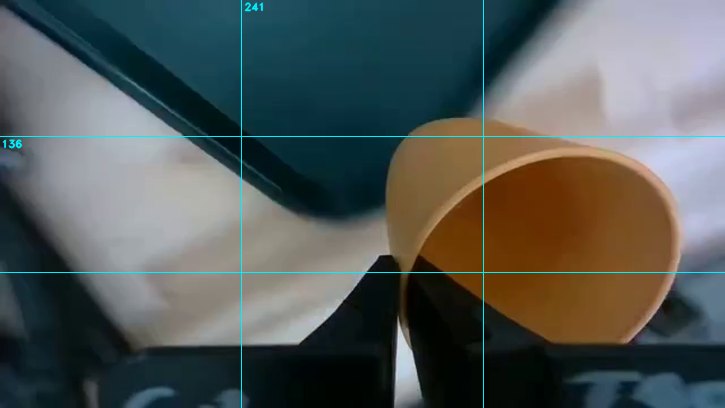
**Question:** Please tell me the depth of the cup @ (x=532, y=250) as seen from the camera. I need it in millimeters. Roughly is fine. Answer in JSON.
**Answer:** {"value_mm": 150}

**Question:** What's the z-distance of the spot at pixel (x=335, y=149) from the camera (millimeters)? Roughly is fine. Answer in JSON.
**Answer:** {"value_mm": 253}

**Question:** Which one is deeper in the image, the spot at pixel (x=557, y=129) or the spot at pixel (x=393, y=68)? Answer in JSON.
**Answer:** {"value": "spot at pixel (x=557, y=129)"}

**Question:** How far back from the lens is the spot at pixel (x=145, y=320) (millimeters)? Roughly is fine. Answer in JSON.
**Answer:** {"value_mm": 251}

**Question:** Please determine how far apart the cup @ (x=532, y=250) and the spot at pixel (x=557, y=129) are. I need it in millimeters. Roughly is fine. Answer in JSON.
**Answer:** {"value_mm": 195}

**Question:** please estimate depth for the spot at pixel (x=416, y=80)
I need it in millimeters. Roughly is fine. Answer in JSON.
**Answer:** {"value_mm": 255}

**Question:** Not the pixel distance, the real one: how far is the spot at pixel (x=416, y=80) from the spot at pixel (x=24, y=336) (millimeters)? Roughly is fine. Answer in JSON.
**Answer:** {"value_mm": 294}

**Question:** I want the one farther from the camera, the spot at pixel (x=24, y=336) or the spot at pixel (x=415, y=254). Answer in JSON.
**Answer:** {"value": "spot at pixel (x=24, y=336)"}

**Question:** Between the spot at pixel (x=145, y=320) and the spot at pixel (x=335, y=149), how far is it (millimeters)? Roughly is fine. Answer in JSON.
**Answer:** {"value_mm": 176}

